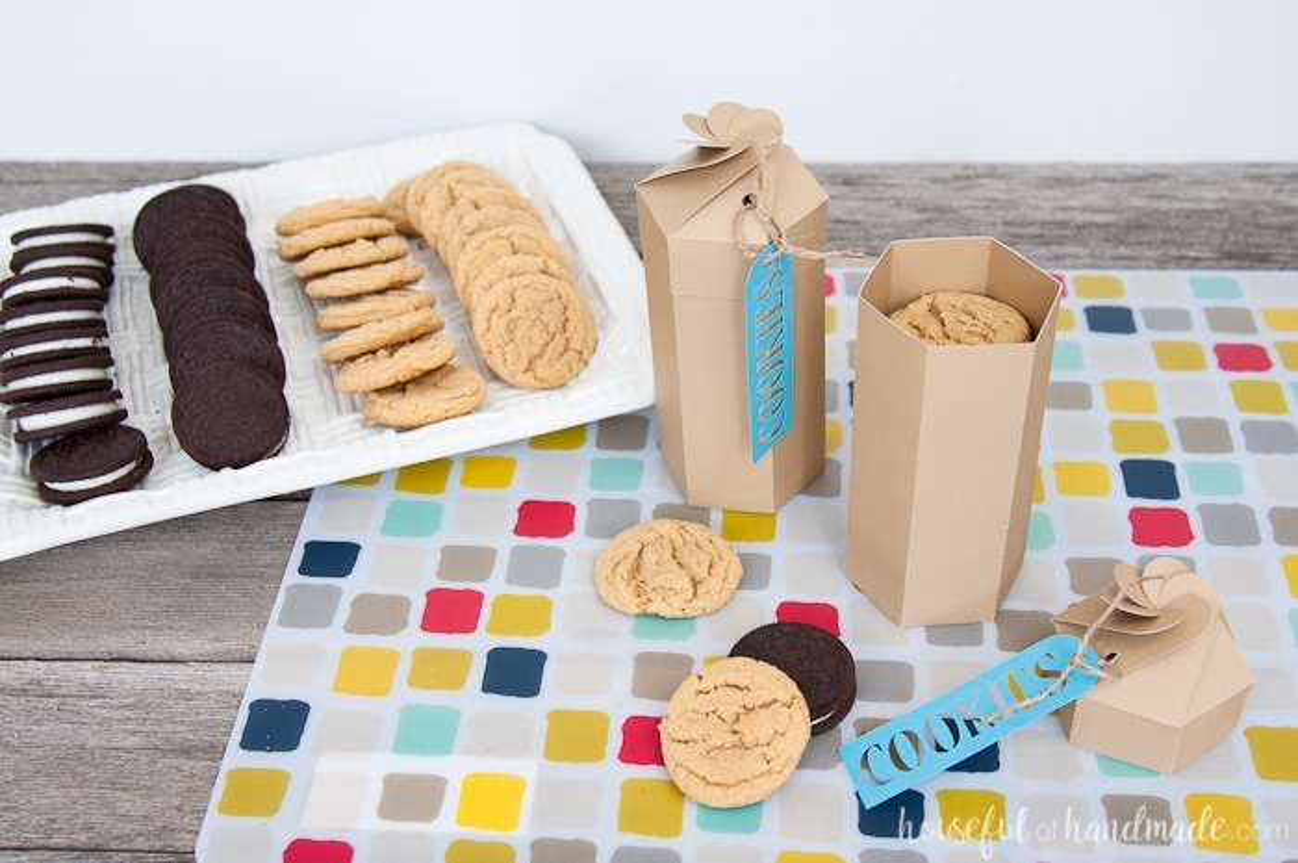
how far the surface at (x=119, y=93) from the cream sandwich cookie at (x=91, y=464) 0.261 meters.
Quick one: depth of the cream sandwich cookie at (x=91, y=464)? 0.807 meters.
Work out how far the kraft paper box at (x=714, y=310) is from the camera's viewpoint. 0.748 meters.
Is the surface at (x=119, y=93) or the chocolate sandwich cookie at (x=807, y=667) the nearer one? The chocolate sandwich cookie at (x=807, y=667).
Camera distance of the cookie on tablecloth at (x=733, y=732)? 0.704 meters.
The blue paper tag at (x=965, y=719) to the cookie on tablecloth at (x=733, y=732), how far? 0.082 meters.
